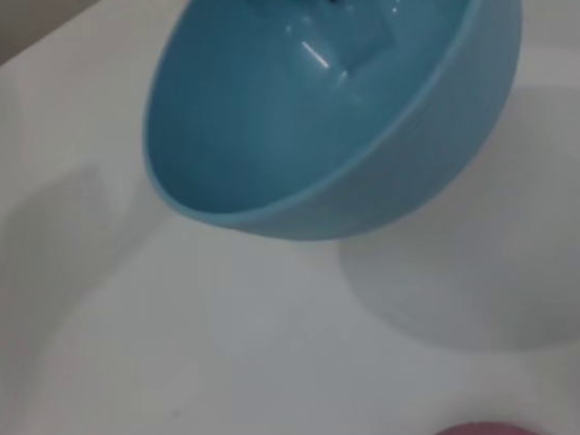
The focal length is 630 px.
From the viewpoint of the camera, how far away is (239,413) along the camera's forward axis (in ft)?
0.91

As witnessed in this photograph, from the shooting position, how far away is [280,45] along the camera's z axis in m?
0.27

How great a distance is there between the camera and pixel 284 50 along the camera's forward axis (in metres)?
0.27

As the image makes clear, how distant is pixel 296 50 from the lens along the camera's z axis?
0.27 metres

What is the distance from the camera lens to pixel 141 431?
296 millimetres
